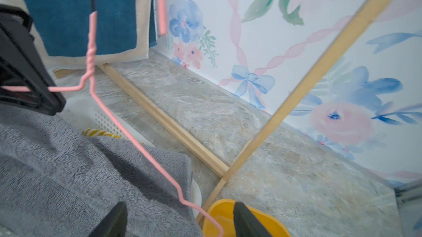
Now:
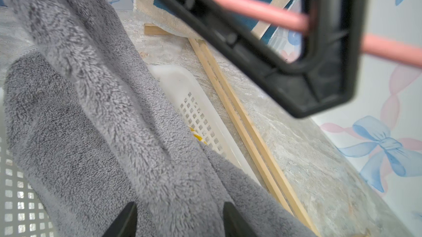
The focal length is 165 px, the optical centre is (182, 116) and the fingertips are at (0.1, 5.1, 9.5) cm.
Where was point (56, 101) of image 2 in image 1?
out of view
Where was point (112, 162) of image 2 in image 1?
[41, 174]
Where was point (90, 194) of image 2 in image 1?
[30, 195]
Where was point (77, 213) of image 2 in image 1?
[25, 209]
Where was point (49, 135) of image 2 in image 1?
out of view
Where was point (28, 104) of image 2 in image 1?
out of view
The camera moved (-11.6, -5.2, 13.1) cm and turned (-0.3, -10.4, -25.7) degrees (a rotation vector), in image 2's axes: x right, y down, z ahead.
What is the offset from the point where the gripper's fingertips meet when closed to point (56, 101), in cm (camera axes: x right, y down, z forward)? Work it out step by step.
Same point in image 1: out of view, so can't triangulate
Depth by eye ≈ 17.9 cm
Right of the camera = (x − centre x) × depth / focal length = (56 − 182) × 17.9 / 165 = -13.7 cm
Down from the camera = (y − centre y) × depth / focal length = (101 − 116) × 17.9 / 165 = -1.6 cm
Offset = (right, down, depth) − fingertips = (-13.7, -1.6, 17.9) − (0.1, 5.1, 9.5) = (-13.8, -6.7, 8.4) cm
Between the fingers? no
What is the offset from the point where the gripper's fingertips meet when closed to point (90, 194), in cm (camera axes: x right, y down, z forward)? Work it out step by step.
Same point in image 1: (30, 195)
Lens distortion: small
With the camera's turn undone = (30, 195) rotated by (0.3, 10.4, 25.7) degrees = (62, 126)
Parallax in y = 126 − 194 = -68 px
Pixels from centre = 126 − 116 = 10 px
Depth = (focal length × move down − pixels from centre × move ahead) / parallax = (165 × (-5.2) − 10 × 13.1) / (-68) = (-858 − 131) / (-68) = -989 / (-68) = 14.5 cm
Right of the camera ≈ -8.1 cm
Down from the camera ≈ 6.4 cm
Offset = (right, down, depth) − fingertips = (-8.1, 6.4, 14.5) − (0.1, 5.1, 9.5) = (-8.2, 1.3, 5.0) cm
Between the fingers? no
